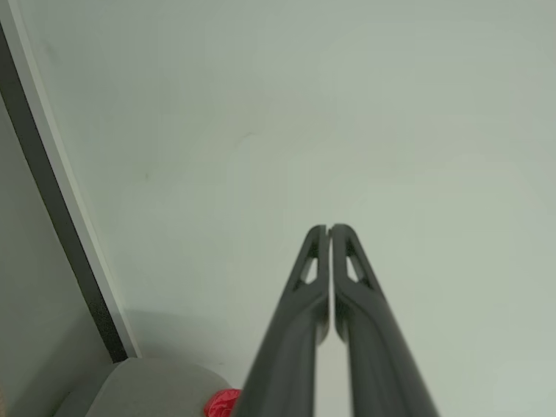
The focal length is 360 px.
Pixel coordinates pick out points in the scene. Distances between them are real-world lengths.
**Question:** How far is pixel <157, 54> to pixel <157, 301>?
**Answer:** The 3D distance between pixel <157, 54> and pixel <157, 301> comes to 0.499 meters.

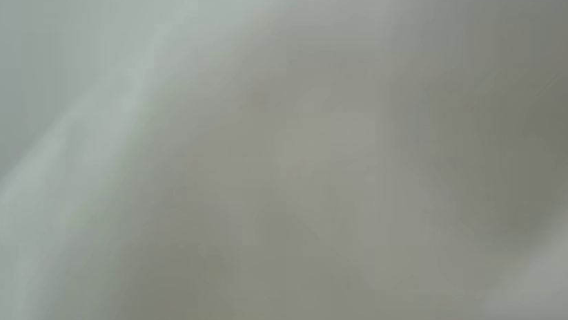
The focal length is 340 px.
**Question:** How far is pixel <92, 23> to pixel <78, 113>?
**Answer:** The 3D distance between pixel <92, 23> and pixel <78, 113> comes to 0.131 meters.

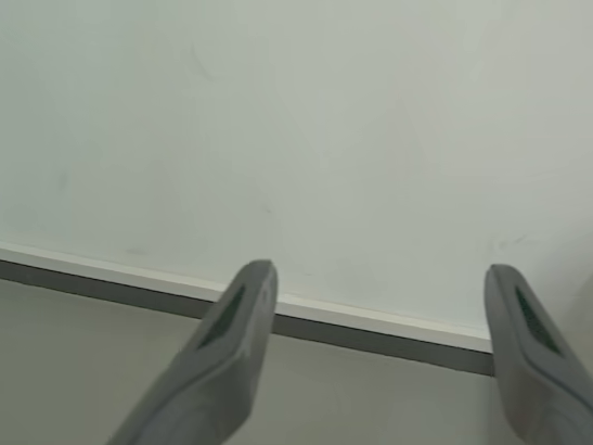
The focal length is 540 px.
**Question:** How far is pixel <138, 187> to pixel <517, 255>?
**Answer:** The 3D distance between pixel <138, 187> and pixel <517, 255> comes to 0.479 meters.

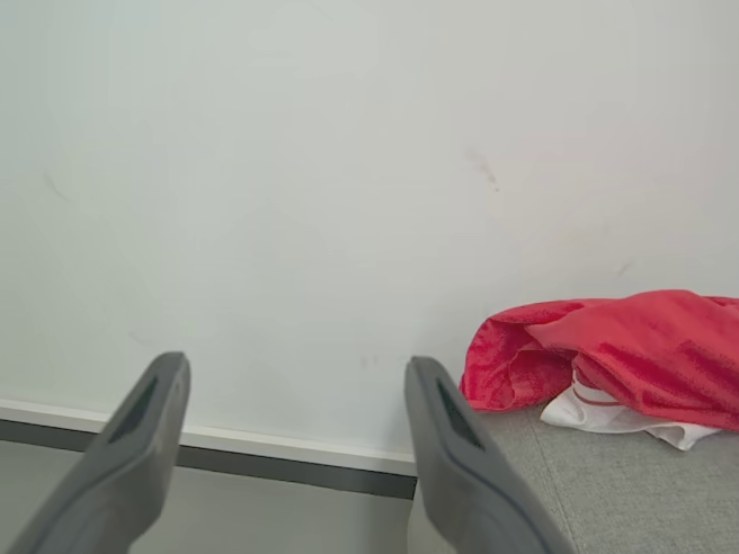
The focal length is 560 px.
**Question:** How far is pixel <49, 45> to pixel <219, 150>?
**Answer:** The 3D distance between pixel <49, 45> and pixel <219, 150> comes to 0.178 meters.

